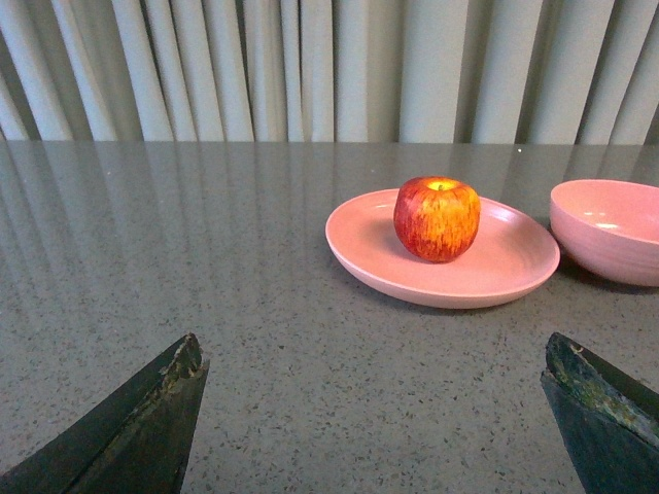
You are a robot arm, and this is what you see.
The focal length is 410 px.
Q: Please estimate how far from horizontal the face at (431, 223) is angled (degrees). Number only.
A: 81
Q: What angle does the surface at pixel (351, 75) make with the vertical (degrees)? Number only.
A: 5
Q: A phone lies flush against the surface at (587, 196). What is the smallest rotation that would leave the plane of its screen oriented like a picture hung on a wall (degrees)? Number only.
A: 20
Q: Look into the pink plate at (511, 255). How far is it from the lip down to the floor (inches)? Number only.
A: 0.9
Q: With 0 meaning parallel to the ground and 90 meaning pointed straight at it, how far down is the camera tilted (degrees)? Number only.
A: 28
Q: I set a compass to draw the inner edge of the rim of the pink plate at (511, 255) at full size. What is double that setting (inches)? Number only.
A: 7.1
